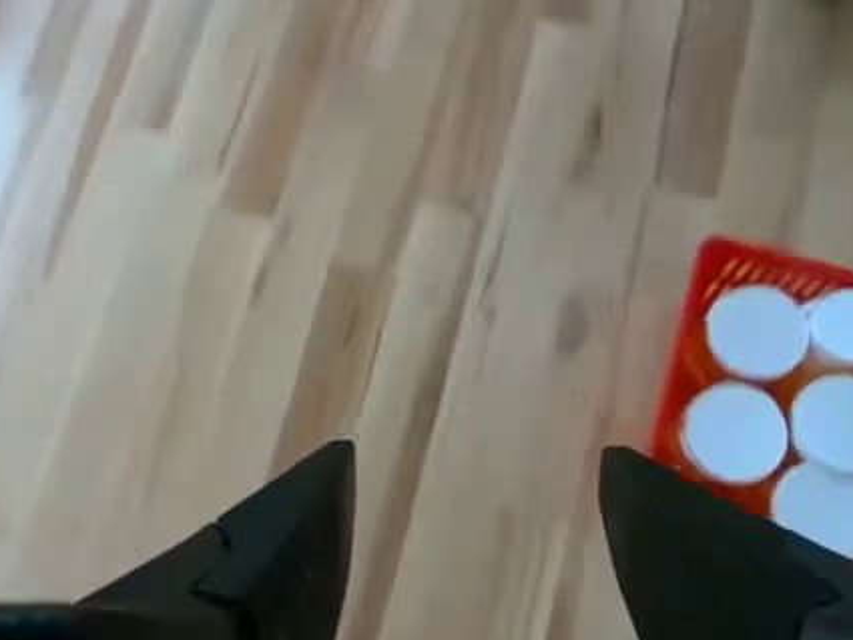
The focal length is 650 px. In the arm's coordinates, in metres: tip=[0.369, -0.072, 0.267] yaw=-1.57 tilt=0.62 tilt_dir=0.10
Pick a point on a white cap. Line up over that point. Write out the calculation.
White cap: pixel (755, 320)
Where the gripper would land: (481, 527)
Offset right in the picture ≈ 0.133 m
Offset up in the picture ≈ 0.094 m
Picture right, in the arm's axes = (cos(yaw), sin(yaw)) = (cos(-1.57), sin(-1.57)) = (0.001, -1.000)
Picture up, in the arm's axes = (-sin(yaw), cos(yaw)) = (1.000, 0.001)
Move = offset right × picture right + offset up × picture up = 0.133 × (0.001, -1.000) + 0.094 × (1.000, 0.001) = (0.094, -0.133) m
New position = tip + move = (0.369, -0.072) + (0.094, -0.133) = (0.463, -0.205) m
Length of the move = √(0.094² + (-0.133)²) = 0.163 m
Lined up to begin with (within 0.02 m)? 0.163 ≥ 0.02, so no
